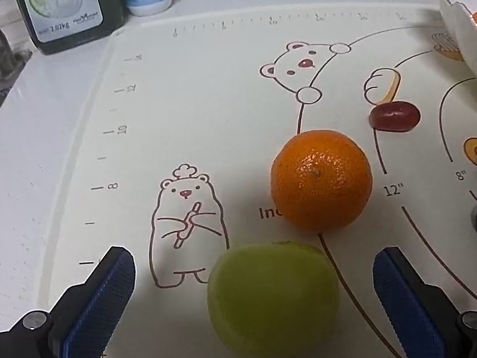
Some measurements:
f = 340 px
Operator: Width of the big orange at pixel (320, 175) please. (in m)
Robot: 0.047m
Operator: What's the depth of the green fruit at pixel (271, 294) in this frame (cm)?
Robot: 10.2cm
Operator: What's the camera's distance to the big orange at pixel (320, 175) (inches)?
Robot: 5.7in
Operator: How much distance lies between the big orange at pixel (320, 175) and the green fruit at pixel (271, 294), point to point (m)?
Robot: 0.060m
